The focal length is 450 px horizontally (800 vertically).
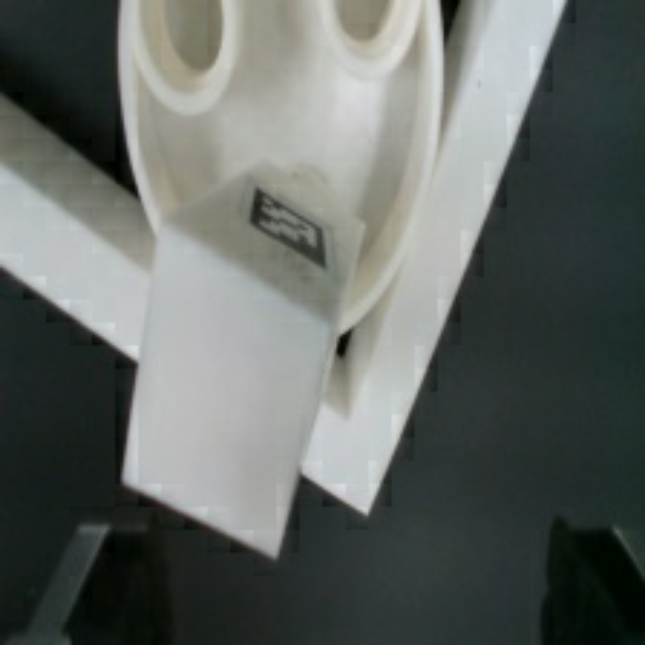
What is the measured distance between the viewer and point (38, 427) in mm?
203

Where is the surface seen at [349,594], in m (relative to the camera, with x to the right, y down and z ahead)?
(0.012, 0.081, 0.235)

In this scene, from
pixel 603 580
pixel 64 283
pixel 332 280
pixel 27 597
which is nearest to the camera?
pixel 603 580

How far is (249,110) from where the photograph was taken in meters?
0.167

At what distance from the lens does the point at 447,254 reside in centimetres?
16.1

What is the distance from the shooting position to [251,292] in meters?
0.092

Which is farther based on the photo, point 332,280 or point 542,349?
point 542,349

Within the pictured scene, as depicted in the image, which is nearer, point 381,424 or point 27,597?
point 381,424

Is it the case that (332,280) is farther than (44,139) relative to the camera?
No

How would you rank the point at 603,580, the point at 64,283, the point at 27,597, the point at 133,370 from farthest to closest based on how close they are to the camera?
the point at 27,597, the point at 133,370, the point at 64,283, the point at 603,580

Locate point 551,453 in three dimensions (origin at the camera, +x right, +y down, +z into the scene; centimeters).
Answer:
(10.8, 3.7, 22.0)

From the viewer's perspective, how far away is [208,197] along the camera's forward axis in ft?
0.356

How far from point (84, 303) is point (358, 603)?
15.4 centimetres

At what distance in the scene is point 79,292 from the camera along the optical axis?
158mm

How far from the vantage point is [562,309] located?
7.95 inches

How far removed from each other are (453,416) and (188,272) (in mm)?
153

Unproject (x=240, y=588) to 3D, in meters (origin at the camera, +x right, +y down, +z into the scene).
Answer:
(-0.044, 0.077, 0.230)

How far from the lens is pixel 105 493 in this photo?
0.699 feet

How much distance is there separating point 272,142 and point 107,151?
6.4 cm

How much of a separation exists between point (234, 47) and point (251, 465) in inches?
3.19

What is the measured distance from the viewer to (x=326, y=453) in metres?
0.179

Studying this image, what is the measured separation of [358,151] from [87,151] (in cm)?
10.4

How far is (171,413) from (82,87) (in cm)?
11.0
